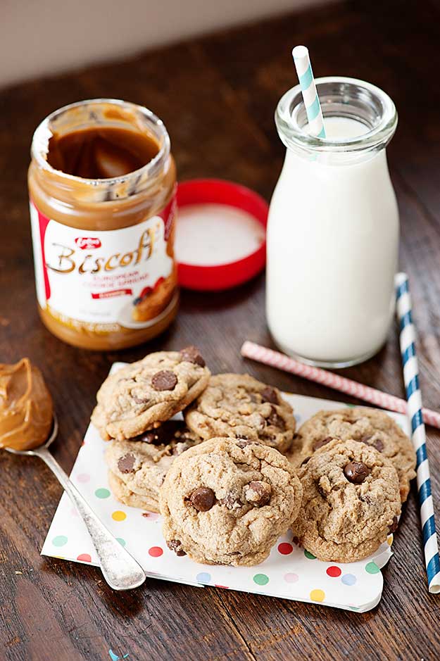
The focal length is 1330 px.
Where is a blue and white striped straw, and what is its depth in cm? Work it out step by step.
Pixel: (309, 91)
Endpoints: (298, 46), (319, 137)
Size in pixels = sqrt((319 - 298)^2 + (137 - 46)^2) = 93 px
Real size: about 4.3 cm
Distance = focal length * real size / size in pixels = 1330 * 4.3 / 93 = 61.5 cm
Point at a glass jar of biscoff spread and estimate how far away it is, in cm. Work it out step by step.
Pixel: (104, 223)
Endpoints: (98, 101), (108, 348)
Size in pixels = sqrt((108 - 98)^2 + (348 - 101)^2) = 247 px
Real size: about 12.7 cm
Distance = focal length * real size / size in pixels = 1330 * 12.7 / 247 = 68.4 cm
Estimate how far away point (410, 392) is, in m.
0.68
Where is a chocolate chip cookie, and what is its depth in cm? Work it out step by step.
Pixel: (229, 502)
Endpoints: (164, 526), (296, 476)
Size in pixels = sqrt((296 - 164)^2 + (526 - 476)^2) = 141 px
Real size: about 6.2 cm
Distance = focal length * real size / size in pixels = 1330 * 6.2 / 141 = 58.5 cm
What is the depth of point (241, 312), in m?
0.74
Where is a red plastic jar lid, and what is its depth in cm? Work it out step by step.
Pixel: (233, 267)
Endpoints: (222, 288), (223, 180)
Size in pixels = sqrt((223 - 222)^2 + (288 - 180)^2) = 108 px
Real size: about 6.2 cm
Distance = focal length * real size / size in pixels = 1330 * 6.2 / 108 = 76.4 cm
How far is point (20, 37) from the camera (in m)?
0.86
